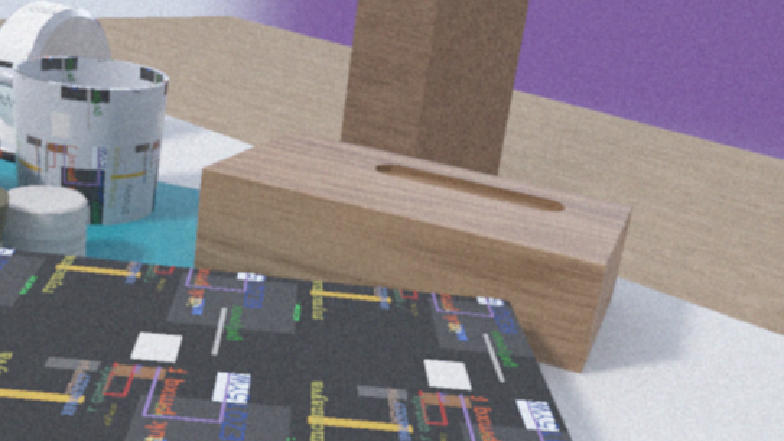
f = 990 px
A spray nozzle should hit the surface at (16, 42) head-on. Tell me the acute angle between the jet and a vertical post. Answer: 58°
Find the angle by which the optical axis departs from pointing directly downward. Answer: 72°
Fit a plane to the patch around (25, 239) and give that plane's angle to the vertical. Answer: 0°
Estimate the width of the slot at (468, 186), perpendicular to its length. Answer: 0.023 metres
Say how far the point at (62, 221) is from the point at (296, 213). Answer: 0.103 metres
